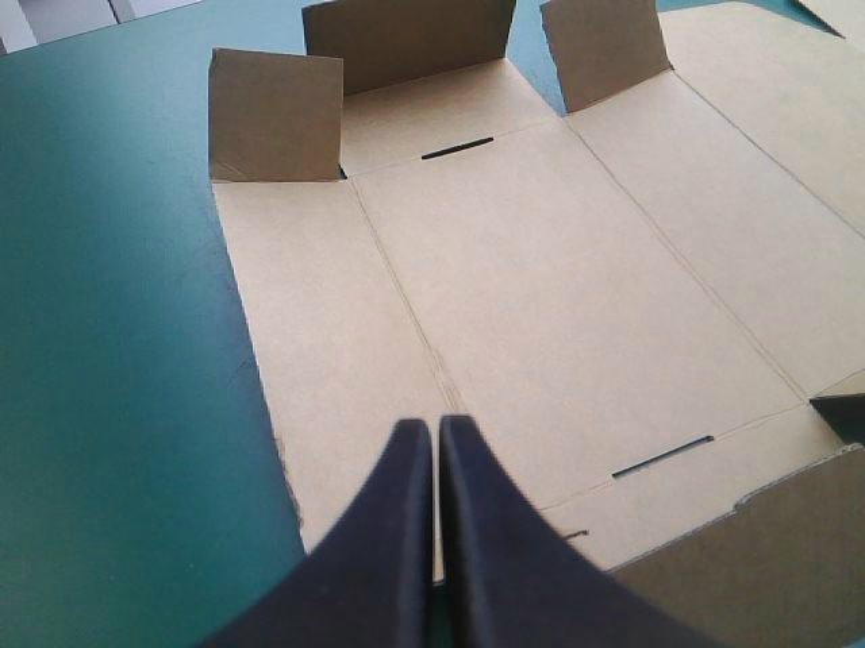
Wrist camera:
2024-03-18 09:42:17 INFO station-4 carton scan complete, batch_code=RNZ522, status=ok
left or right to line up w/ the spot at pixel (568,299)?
right

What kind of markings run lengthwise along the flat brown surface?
Straight crease lines

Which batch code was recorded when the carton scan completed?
RNZ522

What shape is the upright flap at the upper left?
It is roughly square, with straight edges.

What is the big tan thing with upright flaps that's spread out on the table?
An unfolded cardboard box

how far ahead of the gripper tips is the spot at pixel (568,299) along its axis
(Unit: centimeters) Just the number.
28.5

